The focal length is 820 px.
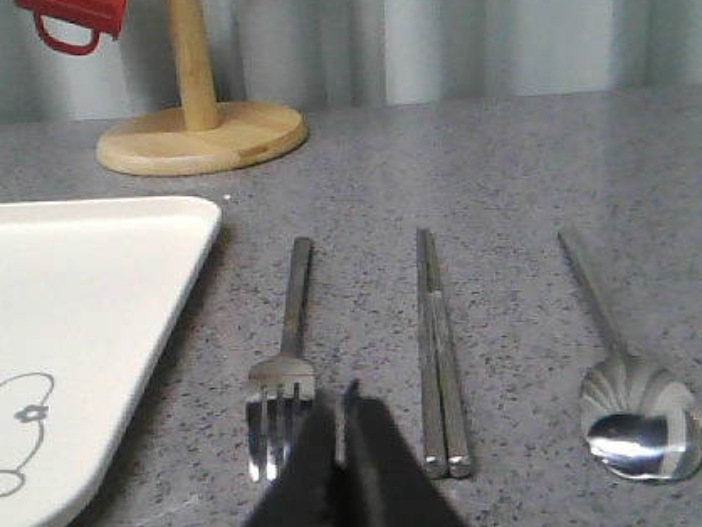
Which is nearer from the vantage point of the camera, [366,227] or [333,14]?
[366,227]

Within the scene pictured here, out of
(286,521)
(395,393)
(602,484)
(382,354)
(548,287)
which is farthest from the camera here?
(548,287)

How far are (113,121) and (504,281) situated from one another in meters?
0.416

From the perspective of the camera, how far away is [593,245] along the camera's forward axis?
39.7 centimetres

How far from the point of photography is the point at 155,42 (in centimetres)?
66.4

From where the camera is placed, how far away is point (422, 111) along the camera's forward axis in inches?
24.93

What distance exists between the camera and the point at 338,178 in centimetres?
50.7

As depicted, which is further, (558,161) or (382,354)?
(558,161)

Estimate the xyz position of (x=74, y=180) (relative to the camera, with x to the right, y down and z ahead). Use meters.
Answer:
(-0.180, -0.054, 0.535)

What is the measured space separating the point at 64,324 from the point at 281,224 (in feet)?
0.439

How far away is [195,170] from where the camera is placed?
532 mm

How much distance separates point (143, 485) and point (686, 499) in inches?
6.33

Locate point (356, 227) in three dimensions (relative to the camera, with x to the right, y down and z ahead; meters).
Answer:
(0.003, -0.019, 0.437)

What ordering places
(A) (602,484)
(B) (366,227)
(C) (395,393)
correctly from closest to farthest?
(A) (602,484) < (C) (395,393) < (B) (366,227)

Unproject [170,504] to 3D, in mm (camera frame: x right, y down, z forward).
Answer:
(-55, 73, 252)

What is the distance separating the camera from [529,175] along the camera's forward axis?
491 millimetres

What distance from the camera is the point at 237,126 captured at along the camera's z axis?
584mm

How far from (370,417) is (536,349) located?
220 mm

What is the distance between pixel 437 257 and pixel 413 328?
67 mm

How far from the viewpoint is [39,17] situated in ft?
1.755

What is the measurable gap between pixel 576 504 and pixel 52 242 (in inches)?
12.13

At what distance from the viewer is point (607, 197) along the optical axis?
0.450 m
